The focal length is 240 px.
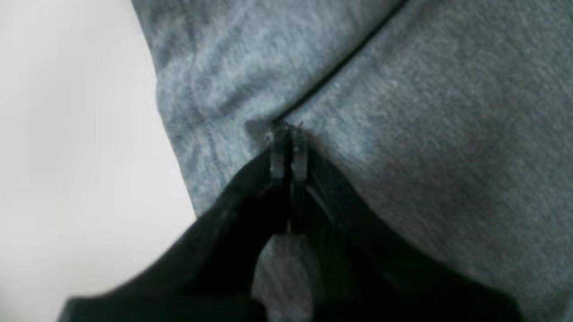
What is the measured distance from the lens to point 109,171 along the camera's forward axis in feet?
0.425

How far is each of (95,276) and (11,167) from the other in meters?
0.080

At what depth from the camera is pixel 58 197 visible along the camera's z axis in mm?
138

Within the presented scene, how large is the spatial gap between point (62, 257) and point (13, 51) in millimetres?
119

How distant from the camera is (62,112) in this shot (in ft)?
0.413

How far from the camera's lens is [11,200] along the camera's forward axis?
145 millimetres

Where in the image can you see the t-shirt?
(425,111)

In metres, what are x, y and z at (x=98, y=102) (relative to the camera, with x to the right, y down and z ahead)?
(-0.098, -0.031, 0.123)

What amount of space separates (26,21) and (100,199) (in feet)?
0.316

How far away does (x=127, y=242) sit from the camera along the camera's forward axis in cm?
13.5

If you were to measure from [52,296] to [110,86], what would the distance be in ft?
0.484

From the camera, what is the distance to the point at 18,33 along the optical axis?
4.68 inches

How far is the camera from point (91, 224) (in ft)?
0.454

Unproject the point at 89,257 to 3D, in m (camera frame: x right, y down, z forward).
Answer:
(-0.121, 0.056, 0.143)

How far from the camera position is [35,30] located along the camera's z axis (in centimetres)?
11.8
